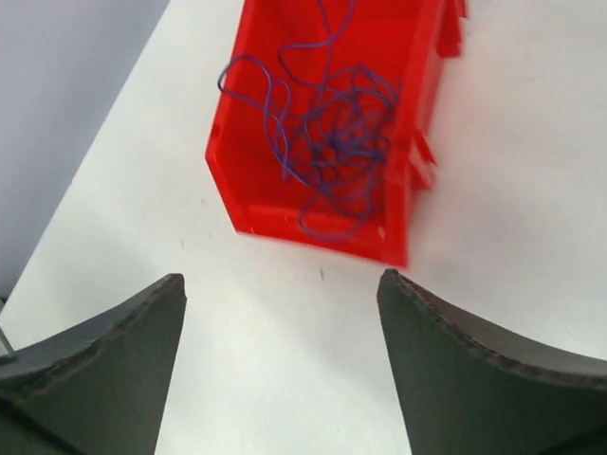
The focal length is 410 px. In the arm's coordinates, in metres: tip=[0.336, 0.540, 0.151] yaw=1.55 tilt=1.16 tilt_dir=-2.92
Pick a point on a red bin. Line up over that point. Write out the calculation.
Red bin: pixel (400, 38)
Spot straight below the gripper: (383, 297)
Offset right in the image ≈ 0.023 m
Offset up in the image ≈ 0.177 m
Image right, in the arm's axes = (cos(yaw), sin(yaw)) = (cos(1.55), sin(1.55)) = (0.021, 1.000)
Image up, in the arm's axes = (-sin(yaw), cos(yaw)) = (-1.000, 0.021)
Move = offset right × image right + offset up × image up = 0.023 × (0.021, 1.000) + 0.177 × (-1.000, 0.021) = (-0.177, 0.027) m
Target = tip + move = (0.336, 0.540) + (-0.177, 0.027) = (0.159, 0.567) m
Distance to move = √((-0.177)² + 0.027²) = 0.179 m
Lined up already (within 0.02 m)? 0.179 ≥ 0.02, so no
